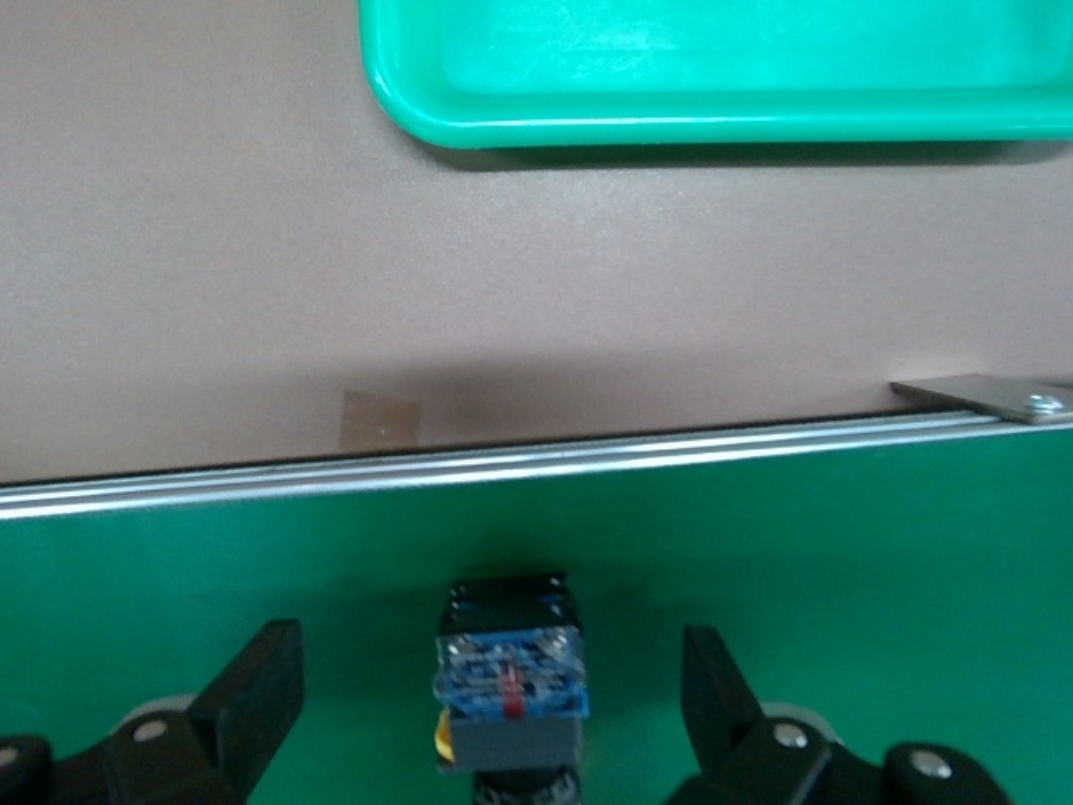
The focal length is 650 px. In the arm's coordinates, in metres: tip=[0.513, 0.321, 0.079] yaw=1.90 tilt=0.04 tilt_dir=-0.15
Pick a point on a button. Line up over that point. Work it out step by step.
Button: at (508, 663)
Spot straight below the gripper: (498, 641)
Offset right in the picture ≈ 0.003 m
Offset up in the picture ≈ 0.000 m
Picture right, in the arm's axes = (cos(yaw), sin(yaw)) = (cos(1.90), sin(1.90)) = (-0.323, 0.946)
Picture up, in the arm's axes = (-sin(yaw), cos(yaw)) = (-0.946, -0.323)
Move = offset right × picture right + offset up × picture up = 0.003 × (-0.323, 0.946) + 0.000 × (-0.946, -0.323) = (-0.001, 0.003) m
Target = tip + move = (0.513, 0.321) + (-0.001, 0.003) = (0.512, 0.324) m
Distance to move = √((-0.001)² + 0.003²) = 0.003 m
Lined up before the move (within 0.02 m)? 0.003 < 0.02, so yes
